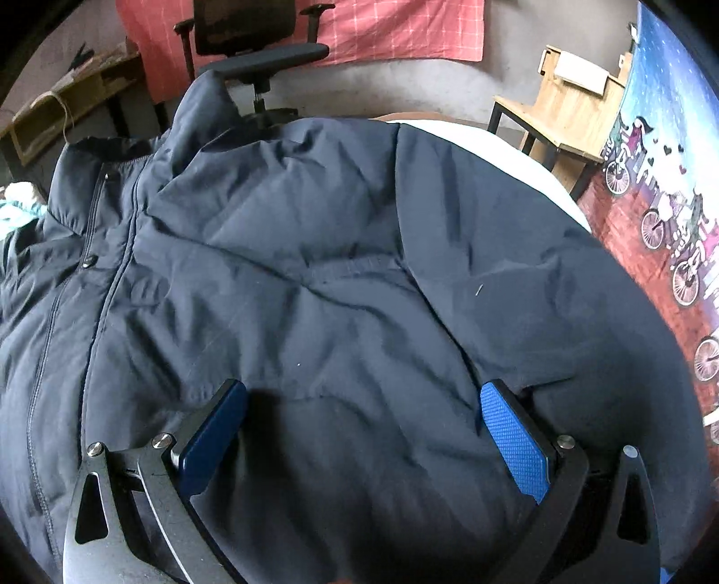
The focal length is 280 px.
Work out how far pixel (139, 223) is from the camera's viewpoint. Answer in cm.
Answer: 12.8 centimetres.
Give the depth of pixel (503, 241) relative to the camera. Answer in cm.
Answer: 13.0 centimetres.
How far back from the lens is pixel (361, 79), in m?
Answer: 1.135 metres.
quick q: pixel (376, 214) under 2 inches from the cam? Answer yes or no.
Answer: No.
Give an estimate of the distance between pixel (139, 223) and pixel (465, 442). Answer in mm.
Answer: 215 millimetres.
